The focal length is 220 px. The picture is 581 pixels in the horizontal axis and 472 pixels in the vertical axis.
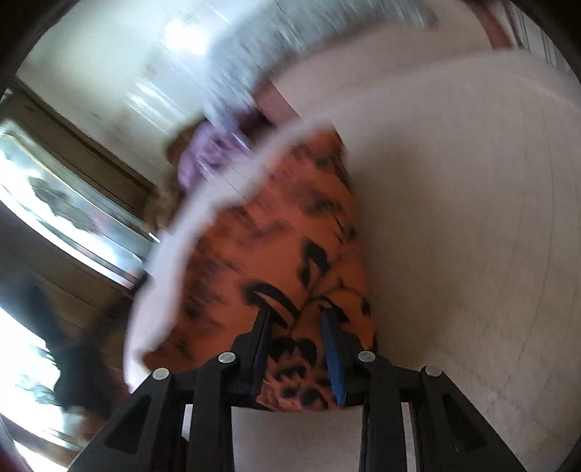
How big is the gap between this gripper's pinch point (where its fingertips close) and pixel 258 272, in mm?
44

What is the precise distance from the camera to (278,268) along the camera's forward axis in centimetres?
14.5

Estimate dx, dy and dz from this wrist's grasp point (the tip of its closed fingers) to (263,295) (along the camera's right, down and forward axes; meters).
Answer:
(-0.020, -0.012, 0.009)

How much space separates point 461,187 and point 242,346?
21.3 cm

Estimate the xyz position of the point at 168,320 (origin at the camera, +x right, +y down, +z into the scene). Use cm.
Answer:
(-23.9, 12.4, 36.3)

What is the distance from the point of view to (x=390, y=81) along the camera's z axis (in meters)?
0.334

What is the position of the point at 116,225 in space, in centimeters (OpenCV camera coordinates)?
(-89.4, -15.2, 85.2)

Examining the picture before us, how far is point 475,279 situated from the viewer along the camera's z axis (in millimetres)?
118

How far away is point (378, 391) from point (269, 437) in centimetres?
15.3

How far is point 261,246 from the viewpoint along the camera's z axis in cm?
17.1

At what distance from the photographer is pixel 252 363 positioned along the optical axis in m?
0.077

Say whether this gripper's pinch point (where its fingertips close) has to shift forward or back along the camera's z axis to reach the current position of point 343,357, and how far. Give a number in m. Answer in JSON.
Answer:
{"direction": "back", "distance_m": 0.050}

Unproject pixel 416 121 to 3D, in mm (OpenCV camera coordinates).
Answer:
(167, -183, 230)

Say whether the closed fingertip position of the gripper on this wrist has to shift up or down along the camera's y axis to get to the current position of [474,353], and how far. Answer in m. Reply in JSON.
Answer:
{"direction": "down", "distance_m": 0.025}

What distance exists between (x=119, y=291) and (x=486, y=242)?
1.177 m

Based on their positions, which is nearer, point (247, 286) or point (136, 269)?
point (247, 286)

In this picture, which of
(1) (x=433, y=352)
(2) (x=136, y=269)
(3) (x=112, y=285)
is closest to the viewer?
(1) (x=433, y=352)

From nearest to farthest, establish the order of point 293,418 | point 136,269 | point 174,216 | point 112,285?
point 293,418
point 174,216
point 112,285
point 136,269

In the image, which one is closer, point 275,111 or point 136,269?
point 275,111

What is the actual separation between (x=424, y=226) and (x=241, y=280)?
6.15 inches

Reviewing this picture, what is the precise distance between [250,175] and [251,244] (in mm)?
321

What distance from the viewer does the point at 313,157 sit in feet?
0.686

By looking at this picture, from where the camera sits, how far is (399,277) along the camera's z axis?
0.526 feet

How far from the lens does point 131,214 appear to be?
930mm

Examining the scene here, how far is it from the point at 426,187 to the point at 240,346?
206mm

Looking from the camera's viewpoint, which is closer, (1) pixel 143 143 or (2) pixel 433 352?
(2) pixel 433 352

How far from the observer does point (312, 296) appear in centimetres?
12.9
